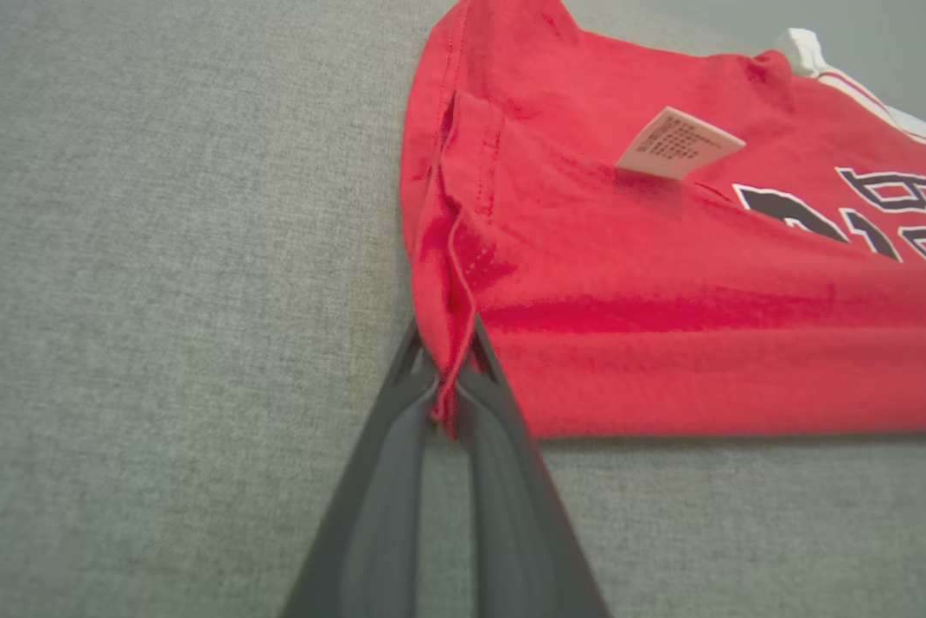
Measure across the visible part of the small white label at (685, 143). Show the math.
Physical size ≈ 2.3 cm
Endpoints: (669, 178), (697, 118)
Apparent size = √((697 - 669)² + (178 - 118)²) = 66 px
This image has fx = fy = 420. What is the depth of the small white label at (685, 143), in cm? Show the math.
Depth = focal length · physical size / apparent size = 420 · 2.3 / 66 = 14.6 cm
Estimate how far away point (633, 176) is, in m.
0.161
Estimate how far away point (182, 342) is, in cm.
10.4
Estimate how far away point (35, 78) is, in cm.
14.0
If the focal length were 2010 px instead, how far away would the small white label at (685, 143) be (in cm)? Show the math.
Depth = focal length · physical size / apparent size = 2010 · 2.3 / 66 = 70.0 cm
